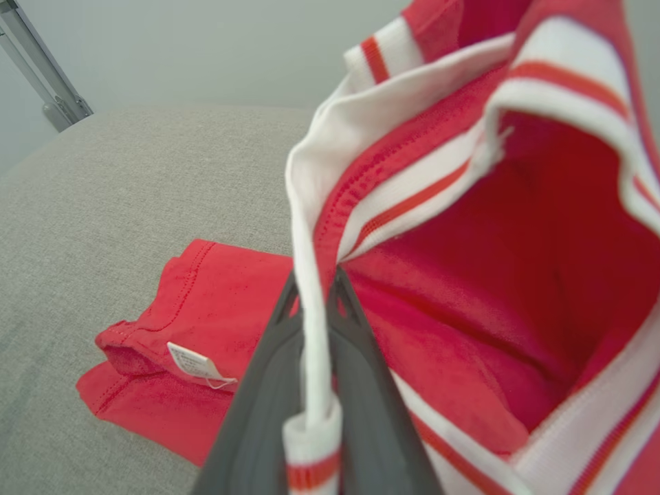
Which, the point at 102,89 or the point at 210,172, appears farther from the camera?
the point at 102,89

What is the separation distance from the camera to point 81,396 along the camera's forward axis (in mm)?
189

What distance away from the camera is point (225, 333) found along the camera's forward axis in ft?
0.633

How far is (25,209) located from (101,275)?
0.187 metres

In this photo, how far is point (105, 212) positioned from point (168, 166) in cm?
7.9

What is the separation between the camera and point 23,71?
0.741m

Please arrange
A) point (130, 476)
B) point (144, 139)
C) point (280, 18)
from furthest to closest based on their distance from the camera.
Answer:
point (280, 18)
point (144, 139)
point (130, 476)

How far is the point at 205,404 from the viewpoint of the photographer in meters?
0.185

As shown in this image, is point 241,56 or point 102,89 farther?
point 102,89

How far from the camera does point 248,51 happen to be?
0.660 meters

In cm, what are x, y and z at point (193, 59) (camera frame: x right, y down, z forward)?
(-29.7, -41.1, 71.5)

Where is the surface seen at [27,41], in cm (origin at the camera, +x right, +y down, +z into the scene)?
(-73.4, -50.4, 74.2)

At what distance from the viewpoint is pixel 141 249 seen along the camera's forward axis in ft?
0.909

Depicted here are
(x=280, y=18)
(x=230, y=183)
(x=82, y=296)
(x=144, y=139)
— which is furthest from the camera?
(x=280, y=18)

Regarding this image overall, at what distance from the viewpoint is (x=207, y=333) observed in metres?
0.193

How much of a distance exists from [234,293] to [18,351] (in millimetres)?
185

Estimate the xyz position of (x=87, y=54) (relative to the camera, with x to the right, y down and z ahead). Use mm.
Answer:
(-606, -485, 789)

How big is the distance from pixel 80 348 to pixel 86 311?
3.1 centimetres

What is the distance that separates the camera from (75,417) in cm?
20.2

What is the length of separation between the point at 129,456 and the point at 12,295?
0.659 ft

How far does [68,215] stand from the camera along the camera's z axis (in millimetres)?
325

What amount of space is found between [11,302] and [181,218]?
163 millimetres
